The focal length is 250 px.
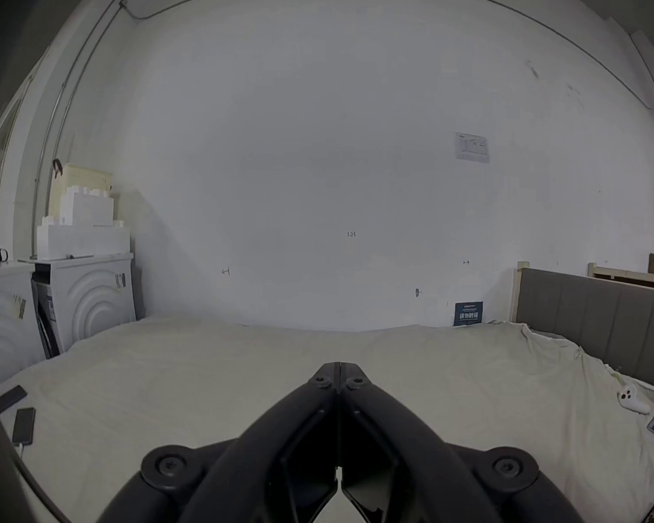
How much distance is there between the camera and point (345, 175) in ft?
3.78

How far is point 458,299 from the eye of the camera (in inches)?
45.54

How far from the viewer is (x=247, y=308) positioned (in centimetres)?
122.1

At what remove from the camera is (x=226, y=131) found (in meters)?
1.17

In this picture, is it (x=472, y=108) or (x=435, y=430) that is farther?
(x=472, y=108)

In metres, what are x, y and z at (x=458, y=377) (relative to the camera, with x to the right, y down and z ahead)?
(0.400, 0.363, 0.633)

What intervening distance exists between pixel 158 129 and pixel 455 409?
78.44 inches

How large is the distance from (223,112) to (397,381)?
1538 millimetres

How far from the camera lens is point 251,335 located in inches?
40.59

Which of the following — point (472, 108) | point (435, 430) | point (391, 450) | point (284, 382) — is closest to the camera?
point (391, 450)

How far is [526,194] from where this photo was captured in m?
1.09

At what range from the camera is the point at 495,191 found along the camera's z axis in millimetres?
1105

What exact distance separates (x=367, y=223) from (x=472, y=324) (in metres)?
0.77

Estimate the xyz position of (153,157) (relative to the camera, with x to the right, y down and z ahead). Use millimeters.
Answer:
(-1097, -640, 1207)

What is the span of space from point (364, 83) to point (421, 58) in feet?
1.44

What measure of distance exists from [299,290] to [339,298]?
7.74 inches

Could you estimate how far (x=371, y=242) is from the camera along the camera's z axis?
1.17 meters

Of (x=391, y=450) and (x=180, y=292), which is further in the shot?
(x=180, y=292)

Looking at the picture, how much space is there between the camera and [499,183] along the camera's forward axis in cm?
109.9

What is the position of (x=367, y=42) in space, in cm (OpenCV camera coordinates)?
(22.2, -131.9, 107.3)

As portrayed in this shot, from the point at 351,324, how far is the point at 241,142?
1111mm

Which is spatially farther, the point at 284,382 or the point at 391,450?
the point at 284,382

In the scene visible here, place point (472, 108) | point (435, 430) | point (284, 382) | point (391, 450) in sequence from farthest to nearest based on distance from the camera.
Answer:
point (472, 108) > point (284, 382) > point (435, 430) > point (391, 450)
